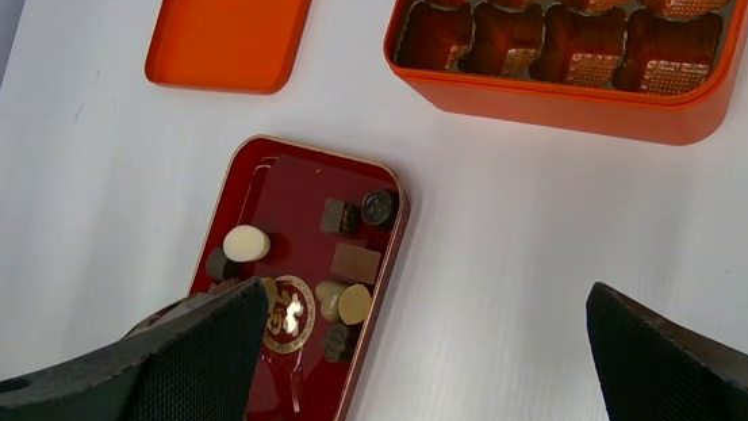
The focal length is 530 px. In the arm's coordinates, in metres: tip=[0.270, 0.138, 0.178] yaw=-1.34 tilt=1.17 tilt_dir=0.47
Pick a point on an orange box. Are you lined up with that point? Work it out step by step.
Orange box: at (681, 118)
Going straight down, the gripper lands at: (570, 327)
Error right in the image ≈ 0.066 m
Error up in the image ≈ 0.090 m
Image right, in the arm's axes = (cos(yaw), sin(yaw)) = (cos(-1.34), sin(-1.34)) = (0.229, -0.973)
Image up, in the arm's axes = (-sin(yaw), cos(yaw)) = (0.973, 0.229)
Move = error right × image right + error up × image up = 0.066 × (0.229, -0.973) + 0.090 × (0.973, 0.229) = (0.103, -0.044) m
New position = tip + move = (0.270, 0.138) + (0.103, -0.044) = (0.373, 0.094) m
Length of the move = √(0.103² + (-0.044)²) = 0.112 m
Lined up (within 0.02 m)? 0.112 ≥ 0.02, so no
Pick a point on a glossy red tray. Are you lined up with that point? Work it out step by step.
Glossy red tray: at (277, 186)
Going straight down, the gripper lands at: (570, 327)
Error right in the image ≈ -0.216 m
Error up in the image ≈ 0.110 m
Image right, in the arm's axes = (cos(yaw), sin(yaw)) = (cos(-1.34), sin(-1.34)) = (0.229, -0.973)
Image up, in the arm's axes = (-sin(yaw), cos(yaw)) = (0.973, 0.229)
Move = error right × image right + error up × image up = -0.216 × (0.229, -0.973) + 0.110 × (0.973, 0.229) = (0.058, 0.235) m
New position = tip + move = (0.270, 0.138) + (0.058, 0.235) = (0.328, 0.373) m
Length of the move = √(0.058² + 0.235²) = 0.242 m
Lined up (within 0.02 m)? 0.242 ≥ 0.02, so no
